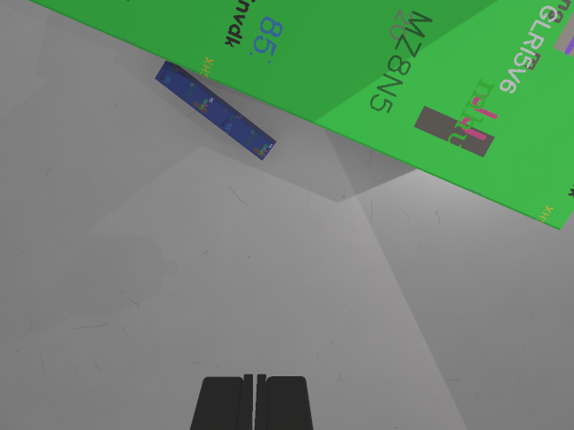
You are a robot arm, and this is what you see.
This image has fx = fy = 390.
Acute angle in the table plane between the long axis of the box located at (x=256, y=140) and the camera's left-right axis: 37 degrees
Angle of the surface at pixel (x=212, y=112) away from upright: 90 degrees
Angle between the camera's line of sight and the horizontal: 74 degrees
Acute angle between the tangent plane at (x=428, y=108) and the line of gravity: 90 degrees
